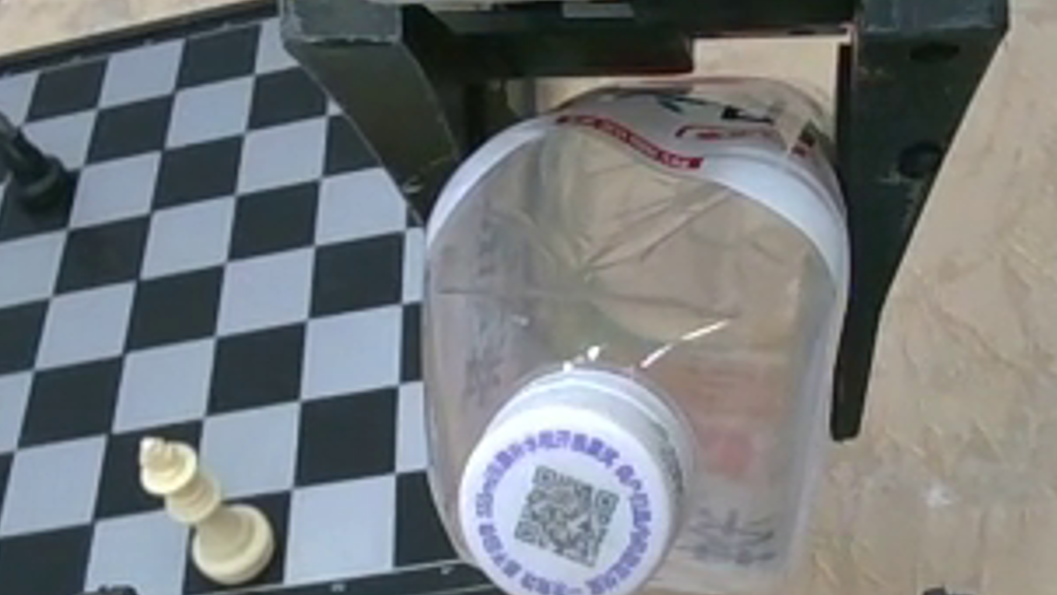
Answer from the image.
less depth (the white cap vs the pawn at column 232, row 537) - The white cap.
the white cap span across - 2.9cm.
the bottle width - 6.8cm.
the bottle depth estimate - 21.8cm.
Euclidean the white cap at column 572, row 484–the pawn at column 232, row 537 - 27.0cm.
